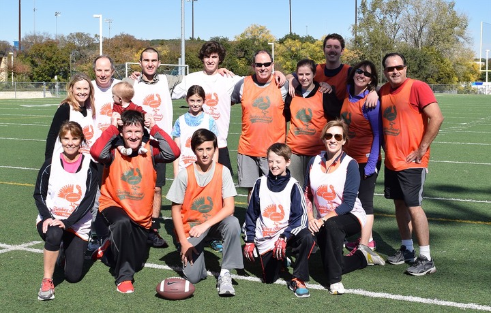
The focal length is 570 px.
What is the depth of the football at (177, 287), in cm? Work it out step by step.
Edges: (155, 289), (195, 289)
True size ≈ 30.7 cm
Apparent size = 195 − 155 = 40 px
Distance from the camera = focal length × true size ÷ apparent size = 570 × 30.7 ÷ 40 = 437.5 cm
